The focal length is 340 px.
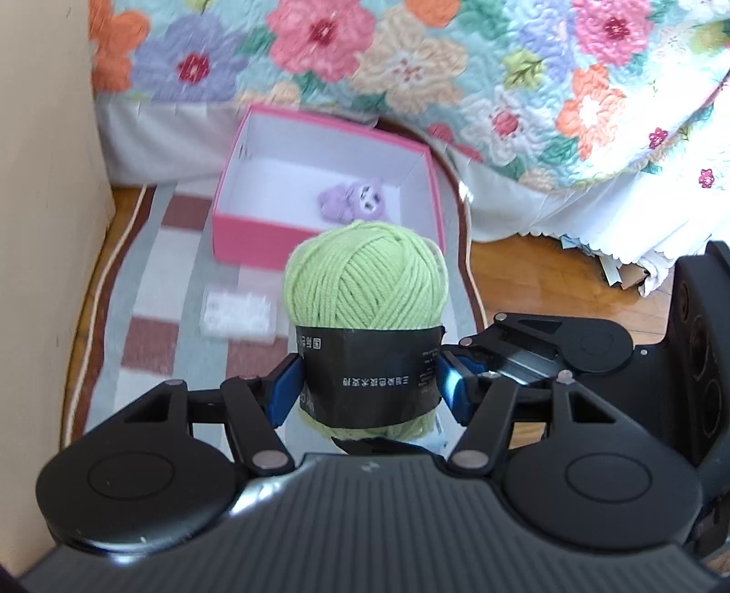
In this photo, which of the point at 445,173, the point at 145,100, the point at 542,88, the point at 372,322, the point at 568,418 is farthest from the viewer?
the point at 445,173

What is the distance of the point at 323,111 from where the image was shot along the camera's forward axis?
0.463 meters

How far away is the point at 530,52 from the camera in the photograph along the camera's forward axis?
0.331m

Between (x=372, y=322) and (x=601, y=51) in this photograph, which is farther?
(x=601, y=51)

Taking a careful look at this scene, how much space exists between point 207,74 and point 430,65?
27.9 cm

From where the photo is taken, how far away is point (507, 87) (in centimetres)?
38.2

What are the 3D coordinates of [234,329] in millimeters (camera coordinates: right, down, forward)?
(-171, 40, 392)

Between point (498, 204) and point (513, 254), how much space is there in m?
0.191

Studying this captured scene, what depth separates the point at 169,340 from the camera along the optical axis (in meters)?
0.363

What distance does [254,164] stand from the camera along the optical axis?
1.624 feet

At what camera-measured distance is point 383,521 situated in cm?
4.8

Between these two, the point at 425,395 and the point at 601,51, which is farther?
the point at 601,51

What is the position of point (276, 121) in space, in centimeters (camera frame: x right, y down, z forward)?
(-14.4, -24.6, 43.4)

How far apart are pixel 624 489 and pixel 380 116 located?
20.84 inches

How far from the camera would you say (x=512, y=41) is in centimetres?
32.0

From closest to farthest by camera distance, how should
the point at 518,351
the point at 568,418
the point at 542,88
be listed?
1. the point at 568,418
2. the point at 518,351
3. the point at 542,88

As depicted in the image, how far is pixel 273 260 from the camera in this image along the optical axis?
16.99 inches

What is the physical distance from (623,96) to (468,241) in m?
0.395

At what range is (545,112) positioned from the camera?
1.327ft

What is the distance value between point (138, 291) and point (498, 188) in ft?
1.867

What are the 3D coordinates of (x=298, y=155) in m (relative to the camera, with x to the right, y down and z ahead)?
(-0.122, -0.213, 0.493)

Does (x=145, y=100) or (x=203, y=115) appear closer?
(x=145, y=100)

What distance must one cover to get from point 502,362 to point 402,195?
0.421 m
